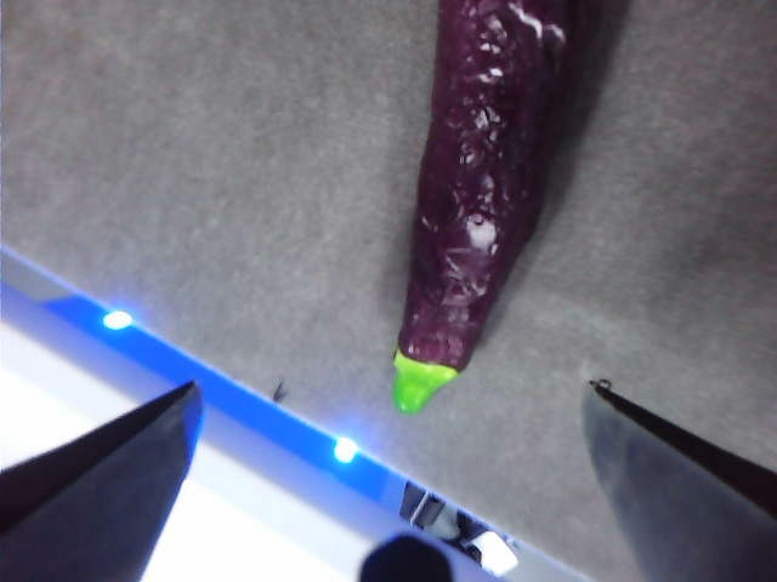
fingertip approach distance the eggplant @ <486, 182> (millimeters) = 28
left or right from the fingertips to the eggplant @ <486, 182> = right
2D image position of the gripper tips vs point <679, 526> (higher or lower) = higher
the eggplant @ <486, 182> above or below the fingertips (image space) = above
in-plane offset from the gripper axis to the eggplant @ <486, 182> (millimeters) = right 23 and up 47
